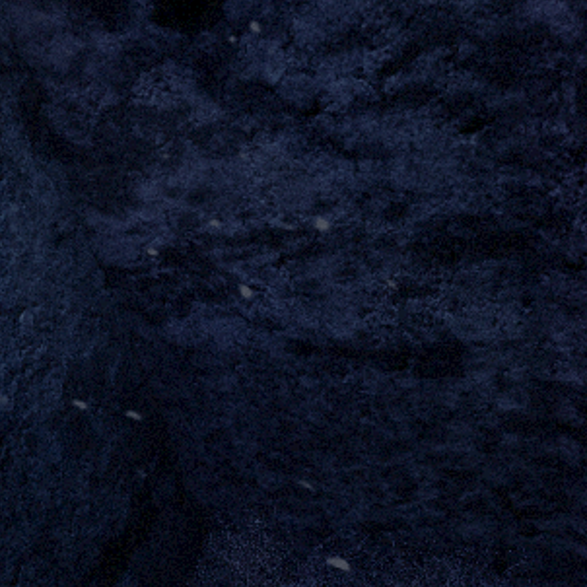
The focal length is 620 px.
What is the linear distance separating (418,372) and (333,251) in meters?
0.62

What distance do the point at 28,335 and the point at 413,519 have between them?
1.88 meters

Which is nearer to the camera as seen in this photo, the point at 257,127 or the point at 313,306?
the point at 257,127

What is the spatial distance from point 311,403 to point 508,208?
1222mm

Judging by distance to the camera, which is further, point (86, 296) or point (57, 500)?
point (86, 296)

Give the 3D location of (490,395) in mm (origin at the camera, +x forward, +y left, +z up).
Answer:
(2499, -813, -424)

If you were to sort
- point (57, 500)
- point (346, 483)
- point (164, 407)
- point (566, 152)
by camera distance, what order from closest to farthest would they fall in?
point (566, 152) → point (57, 500) → point (346, 483) → point (164, 407)

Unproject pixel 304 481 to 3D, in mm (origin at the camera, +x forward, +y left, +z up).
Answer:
(3016, -57, -928)

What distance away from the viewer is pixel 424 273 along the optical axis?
240 centimetres

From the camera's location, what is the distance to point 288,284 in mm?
2621

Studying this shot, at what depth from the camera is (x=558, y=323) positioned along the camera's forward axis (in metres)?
2.25

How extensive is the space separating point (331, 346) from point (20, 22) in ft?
5.92

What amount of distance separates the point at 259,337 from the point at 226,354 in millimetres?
206

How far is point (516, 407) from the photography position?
248cm

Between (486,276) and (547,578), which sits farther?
(547,578)

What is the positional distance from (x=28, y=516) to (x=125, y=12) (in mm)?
1917

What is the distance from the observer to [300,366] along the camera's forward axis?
2761 mm

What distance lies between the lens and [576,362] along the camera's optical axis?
224 centimetres

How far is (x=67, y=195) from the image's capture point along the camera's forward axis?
9.04 feet

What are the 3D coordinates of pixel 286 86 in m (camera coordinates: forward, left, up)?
(2.31, 0.02, 0.75)

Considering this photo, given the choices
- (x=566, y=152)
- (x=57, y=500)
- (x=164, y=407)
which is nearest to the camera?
(x=566, y=152)

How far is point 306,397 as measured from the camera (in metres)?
2.82

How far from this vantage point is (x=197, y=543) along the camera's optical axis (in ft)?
10.8
